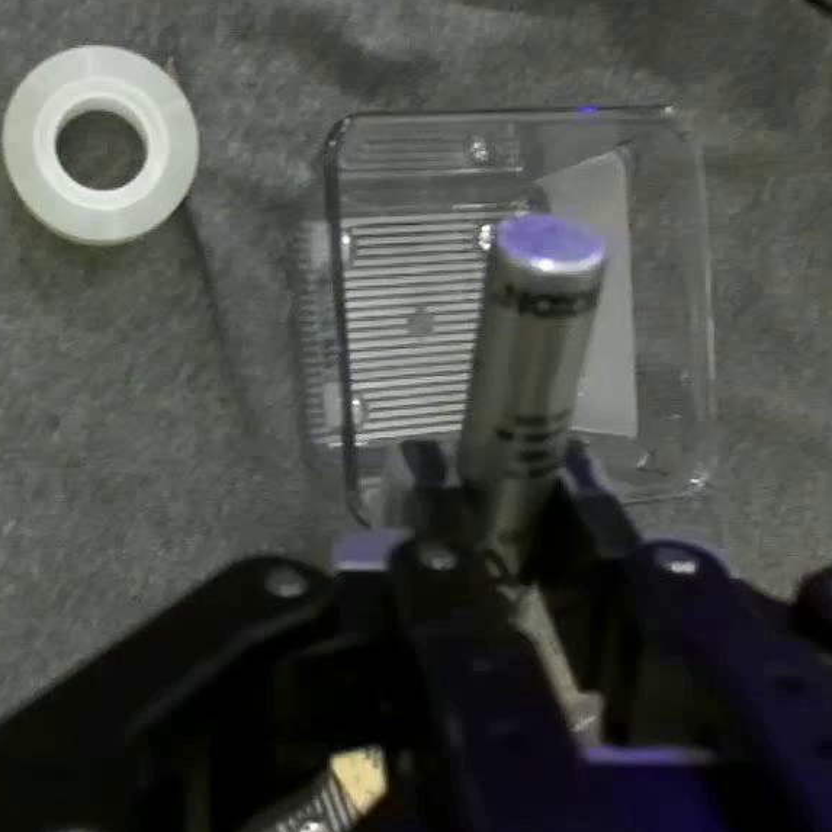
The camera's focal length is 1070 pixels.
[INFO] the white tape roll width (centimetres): 5.4
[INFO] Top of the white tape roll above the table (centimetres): 1.8
